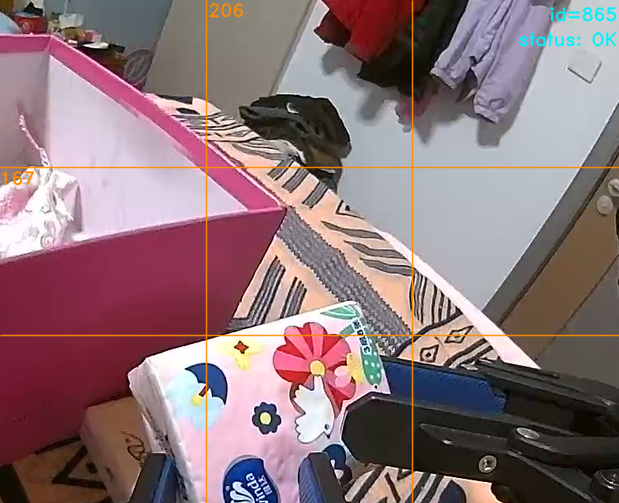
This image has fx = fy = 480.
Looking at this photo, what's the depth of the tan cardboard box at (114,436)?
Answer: Approx. 160 mm.
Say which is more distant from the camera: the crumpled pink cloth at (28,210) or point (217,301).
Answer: The crumpled pink cloth at (28,210).
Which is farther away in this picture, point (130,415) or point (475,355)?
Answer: Point (475,355).
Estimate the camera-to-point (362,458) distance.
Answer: Approx. 117 mm.
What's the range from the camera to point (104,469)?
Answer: Approx. 159 mm.
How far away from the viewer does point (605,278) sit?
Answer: Approx. 1215 mm.
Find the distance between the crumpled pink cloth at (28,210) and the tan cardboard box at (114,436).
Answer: Approx. 147 mm.
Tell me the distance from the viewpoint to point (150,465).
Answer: Approx. 97 mm.
